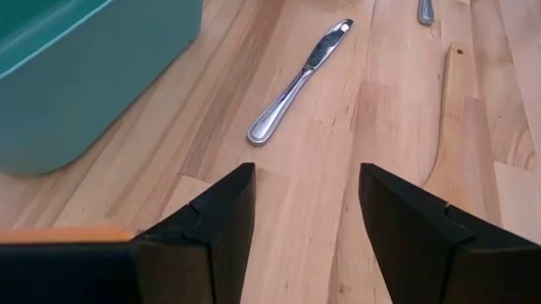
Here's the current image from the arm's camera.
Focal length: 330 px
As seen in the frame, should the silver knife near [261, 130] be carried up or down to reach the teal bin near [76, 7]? Up.
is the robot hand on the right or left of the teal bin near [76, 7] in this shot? Right.
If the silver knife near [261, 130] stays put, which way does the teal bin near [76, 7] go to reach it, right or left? Right.
